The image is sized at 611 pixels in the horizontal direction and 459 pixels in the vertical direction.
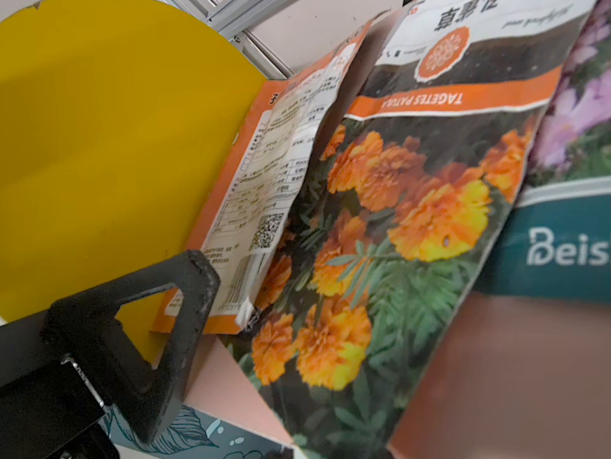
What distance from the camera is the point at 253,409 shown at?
0.15 meters

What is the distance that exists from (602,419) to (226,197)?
0.659 ft

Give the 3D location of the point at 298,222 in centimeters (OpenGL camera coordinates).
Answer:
(-0.2, 0.3, -18.0)

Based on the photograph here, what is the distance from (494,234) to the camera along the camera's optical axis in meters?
0.11

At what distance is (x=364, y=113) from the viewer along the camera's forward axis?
178 mm

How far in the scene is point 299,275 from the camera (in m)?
0.16

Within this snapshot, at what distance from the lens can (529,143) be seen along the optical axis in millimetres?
110

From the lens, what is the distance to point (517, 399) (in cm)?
9.1

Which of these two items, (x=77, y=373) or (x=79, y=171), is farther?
(x=79, y=171)

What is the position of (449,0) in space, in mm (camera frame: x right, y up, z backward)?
(60, 88, -175)

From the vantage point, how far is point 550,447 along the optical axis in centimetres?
8.2

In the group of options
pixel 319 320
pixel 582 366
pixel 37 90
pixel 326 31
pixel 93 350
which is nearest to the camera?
pixel 582 366

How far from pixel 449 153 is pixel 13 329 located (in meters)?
0.17

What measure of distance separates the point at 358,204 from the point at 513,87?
6.0 cm

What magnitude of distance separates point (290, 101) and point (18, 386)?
0.18 metres

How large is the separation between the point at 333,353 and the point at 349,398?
15 millimetres

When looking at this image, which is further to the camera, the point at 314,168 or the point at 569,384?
the point at 314,168

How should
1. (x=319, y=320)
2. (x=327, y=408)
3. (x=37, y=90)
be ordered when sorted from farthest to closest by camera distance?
(x=37, y=90) → (x=319, y=320) → (x=327, y=408)

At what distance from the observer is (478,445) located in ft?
0.30

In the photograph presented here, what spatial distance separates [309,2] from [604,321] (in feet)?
1.73

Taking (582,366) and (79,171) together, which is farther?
(79,171)

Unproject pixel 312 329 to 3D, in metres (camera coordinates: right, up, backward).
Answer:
(0.003, -0.030, -0.138)

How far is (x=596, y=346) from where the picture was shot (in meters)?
0.08
